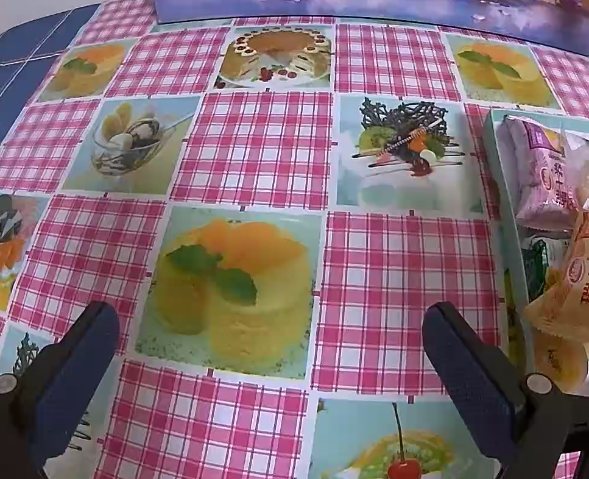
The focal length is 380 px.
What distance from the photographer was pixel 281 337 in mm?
228

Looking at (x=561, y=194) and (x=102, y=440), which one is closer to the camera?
(x=102, y=440)

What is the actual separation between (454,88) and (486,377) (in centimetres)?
31.9

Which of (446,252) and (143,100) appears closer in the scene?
(446,252)

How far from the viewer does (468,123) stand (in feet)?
0.975

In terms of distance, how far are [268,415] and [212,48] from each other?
1.199 ft

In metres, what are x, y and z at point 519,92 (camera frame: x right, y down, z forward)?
(0.234, -0.142, 0.311)

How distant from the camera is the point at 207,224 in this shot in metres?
0.269

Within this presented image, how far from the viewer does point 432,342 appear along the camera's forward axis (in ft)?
0.348

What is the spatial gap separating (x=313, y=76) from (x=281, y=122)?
0.220 ft

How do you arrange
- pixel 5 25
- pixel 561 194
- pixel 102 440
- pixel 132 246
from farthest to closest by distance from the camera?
pixel 5 25 > pixel 132 246 > pixel 561 194 > pixel 102 440

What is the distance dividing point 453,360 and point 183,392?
0.580ft

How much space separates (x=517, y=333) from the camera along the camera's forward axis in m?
0.215

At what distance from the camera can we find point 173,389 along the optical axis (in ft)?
0.706

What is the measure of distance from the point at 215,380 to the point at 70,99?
1.164 feet

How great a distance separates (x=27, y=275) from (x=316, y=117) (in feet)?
0.940

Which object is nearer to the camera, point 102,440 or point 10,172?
point 102,440

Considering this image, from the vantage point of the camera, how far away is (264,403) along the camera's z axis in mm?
210

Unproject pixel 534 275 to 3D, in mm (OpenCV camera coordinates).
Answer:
(160, 28, 212)

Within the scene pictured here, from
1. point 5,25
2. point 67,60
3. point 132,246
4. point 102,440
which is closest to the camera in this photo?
point 102,440

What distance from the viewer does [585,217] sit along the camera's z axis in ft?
0.623

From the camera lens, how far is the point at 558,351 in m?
0.178

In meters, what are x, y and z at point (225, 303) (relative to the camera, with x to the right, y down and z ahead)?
(-0.045, 0.043, 0.241)
